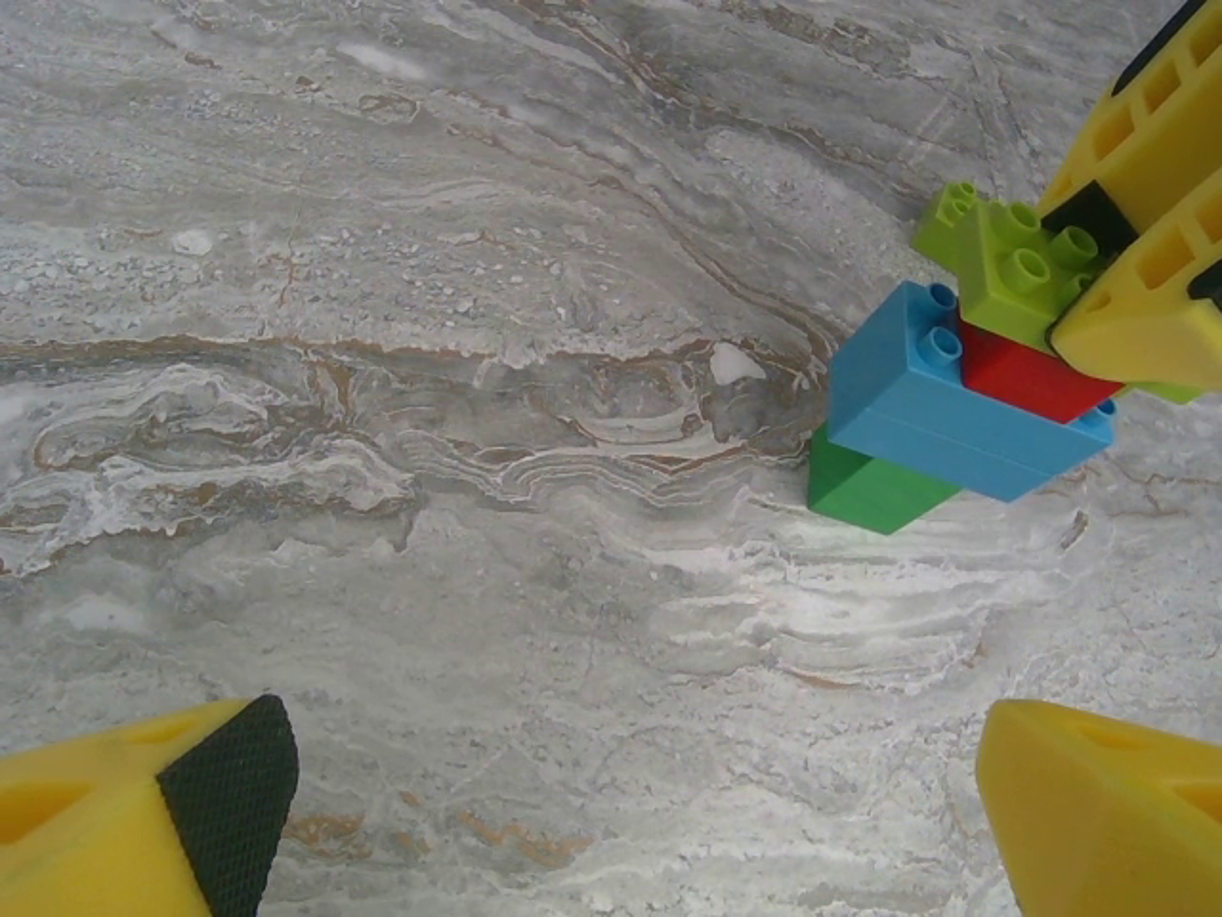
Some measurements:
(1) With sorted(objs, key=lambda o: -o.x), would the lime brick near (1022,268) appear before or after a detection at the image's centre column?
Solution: Before.
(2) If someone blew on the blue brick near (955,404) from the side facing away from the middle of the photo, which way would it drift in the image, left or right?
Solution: Left.
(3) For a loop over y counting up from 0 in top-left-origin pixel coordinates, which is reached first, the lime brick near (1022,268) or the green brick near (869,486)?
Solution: The lime brick.
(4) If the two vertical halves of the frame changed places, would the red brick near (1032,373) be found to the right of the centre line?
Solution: No.
